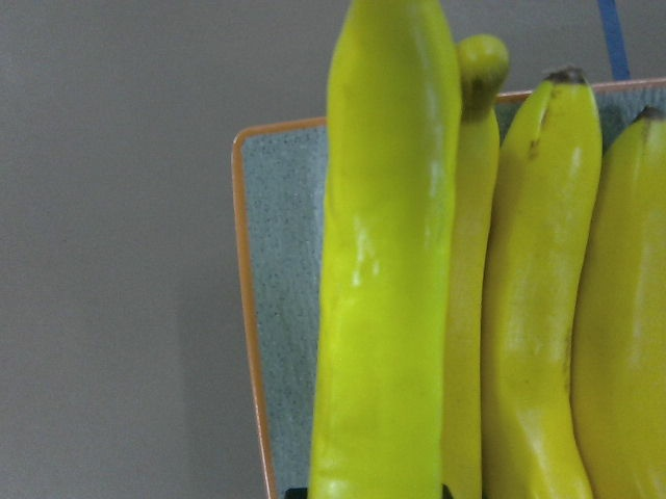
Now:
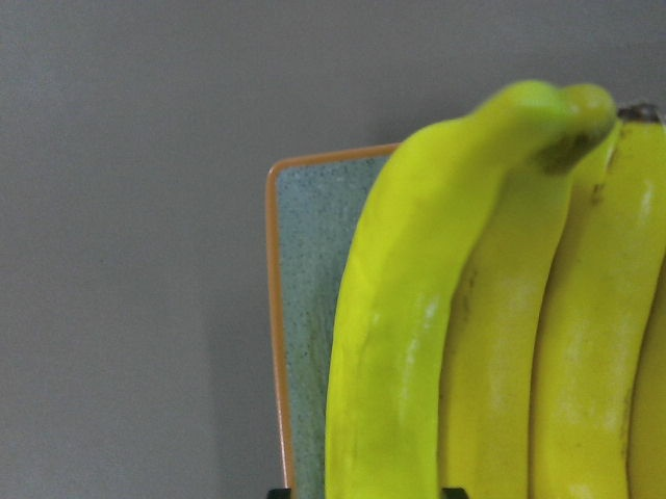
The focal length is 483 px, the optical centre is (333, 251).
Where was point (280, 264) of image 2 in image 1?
[248, 228]
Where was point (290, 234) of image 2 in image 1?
[257, 199]
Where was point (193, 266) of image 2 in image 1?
[163, 245]
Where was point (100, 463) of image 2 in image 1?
[77, 441]
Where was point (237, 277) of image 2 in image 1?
[207, 253]
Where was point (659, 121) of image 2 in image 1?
[584, 82]
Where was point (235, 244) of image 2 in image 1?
[204, 222]
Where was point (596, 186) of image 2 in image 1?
[532, 142]
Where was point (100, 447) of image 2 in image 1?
[76, 426]
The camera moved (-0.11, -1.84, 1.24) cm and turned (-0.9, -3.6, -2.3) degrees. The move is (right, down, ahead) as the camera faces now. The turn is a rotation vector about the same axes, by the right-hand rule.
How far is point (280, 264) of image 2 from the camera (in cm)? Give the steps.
Match in image 1: (248, 228)
Lens distortion: small
Without the rotation = (248, 228) rotated by (0.9, 3.6, 2.3) degrees = (280, 218)
Disparity in y = 218 - 264 = -46 px
Pixels from centre = 218 - 251 = -33 px
Depth = (focal length · move down - pixels from centre · move ahead) / disparity = (483 · (-1.84) - (-33) · 1.24) / (-46) = (-888.72 - (-40.92)) / (-46) = -847.8 / (-46) = 18.4 cm
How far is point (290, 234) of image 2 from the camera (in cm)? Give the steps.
Match in image 1: (257, 199)
Lens distortion: small
Without the rotation = (257, 199) rotated by (0.9, 3.6, 2.3) degrees = (290, 189)
Disparity in y = 189 - 234 = -45 px
Pixels from centre = 189 - 251 = -62 px
Depth = (focal length · move down - pixels from centre · move ahead) / disparity = (483 · (-1.84) - (-62) · 1.24) / (-45) = (-888.72 - (-76.88)) / (-45) = -811.84 / (-45) = 18.0 cm
